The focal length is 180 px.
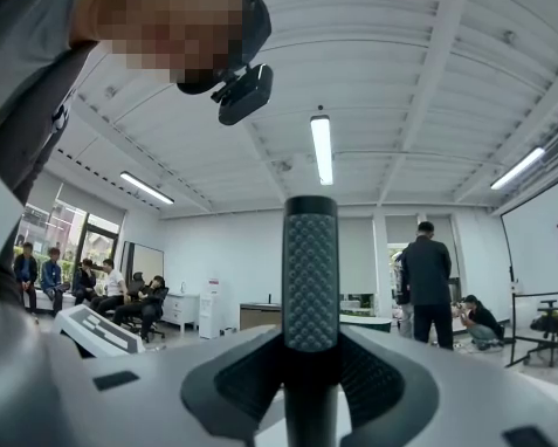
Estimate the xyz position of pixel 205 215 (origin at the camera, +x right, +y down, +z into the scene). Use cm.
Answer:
(-179.3, -19.5, 427.2)

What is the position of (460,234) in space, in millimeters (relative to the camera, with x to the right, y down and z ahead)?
(3572, 160, 2392)

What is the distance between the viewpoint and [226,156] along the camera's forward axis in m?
2.601

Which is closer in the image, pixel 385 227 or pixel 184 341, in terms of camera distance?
pixel 184 341

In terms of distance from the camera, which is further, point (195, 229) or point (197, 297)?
point (195, 229)

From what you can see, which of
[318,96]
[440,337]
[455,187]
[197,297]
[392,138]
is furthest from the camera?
[197,297]

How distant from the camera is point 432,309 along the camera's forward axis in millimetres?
1094

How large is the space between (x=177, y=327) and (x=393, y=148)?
514.9 centimetres

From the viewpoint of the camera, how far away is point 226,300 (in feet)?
11.368

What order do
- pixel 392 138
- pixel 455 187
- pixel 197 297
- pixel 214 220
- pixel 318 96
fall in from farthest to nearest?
pixel 214 220 → pixel 197 297 → pixel 455 187 → pixel 392 138 → pixel 318 96

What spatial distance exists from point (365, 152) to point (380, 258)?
205.0 centimetres

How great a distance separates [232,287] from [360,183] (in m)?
3.230

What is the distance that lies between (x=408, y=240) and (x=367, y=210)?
1.051 m

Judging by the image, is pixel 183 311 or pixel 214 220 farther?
pixel 214 220

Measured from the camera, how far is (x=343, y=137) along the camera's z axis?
2.031m

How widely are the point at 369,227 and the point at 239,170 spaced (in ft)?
8.886

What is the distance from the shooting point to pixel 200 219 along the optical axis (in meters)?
4.284

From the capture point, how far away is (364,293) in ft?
9.888

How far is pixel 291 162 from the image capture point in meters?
2.133

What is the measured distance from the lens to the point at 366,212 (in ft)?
10.866

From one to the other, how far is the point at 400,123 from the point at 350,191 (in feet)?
5.440

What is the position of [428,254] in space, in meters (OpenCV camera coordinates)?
(1.362, 0.272, 1.244)

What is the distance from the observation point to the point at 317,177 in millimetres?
2916
